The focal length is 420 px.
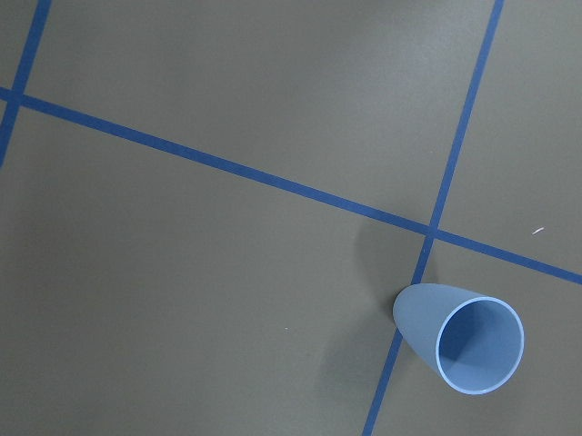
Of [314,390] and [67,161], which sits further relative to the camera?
[314,390]

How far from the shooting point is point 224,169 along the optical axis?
0.390 meters

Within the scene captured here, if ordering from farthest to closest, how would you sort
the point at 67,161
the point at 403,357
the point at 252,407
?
the point at 403,357
the point at 252,407
the point at 67,161

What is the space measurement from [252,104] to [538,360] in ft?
1.363

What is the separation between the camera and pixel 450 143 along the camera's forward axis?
43.0cm

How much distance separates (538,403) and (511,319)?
205 mm

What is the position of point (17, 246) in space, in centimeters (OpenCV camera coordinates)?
(-23.5, 2.2, 36.2)

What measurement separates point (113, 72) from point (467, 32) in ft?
1.124

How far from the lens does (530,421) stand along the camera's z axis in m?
0.474

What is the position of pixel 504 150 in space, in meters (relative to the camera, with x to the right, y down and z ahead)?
(0.223, -0.074, 0.442)

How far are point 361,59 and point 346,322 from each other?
25.7 centimetres

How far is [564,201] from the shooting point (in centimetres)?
46.1

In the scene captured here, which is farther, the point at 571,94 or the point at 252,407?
the point at 571,94

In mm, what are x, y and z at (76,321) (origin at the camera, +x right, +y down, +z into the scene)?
(-191, 89, 375)

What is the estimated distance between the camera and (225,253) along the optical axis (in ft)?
1.298

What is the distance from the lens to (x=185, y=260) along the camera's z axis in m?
0.389

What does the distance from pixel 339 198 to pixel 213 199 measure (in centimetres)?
12.1

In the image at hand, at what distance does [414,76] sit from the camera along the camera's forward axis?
418 millimetres

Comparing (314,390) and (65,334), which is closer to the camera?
(65,334)

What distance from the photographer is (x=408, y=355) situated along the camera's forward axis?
1.440ft

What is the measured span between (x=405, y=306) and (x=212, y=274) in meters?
0.184

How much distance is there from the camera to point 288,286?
1.343 feet

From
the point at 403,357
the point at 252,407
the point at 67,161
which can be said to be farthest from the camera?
the point at 403,357
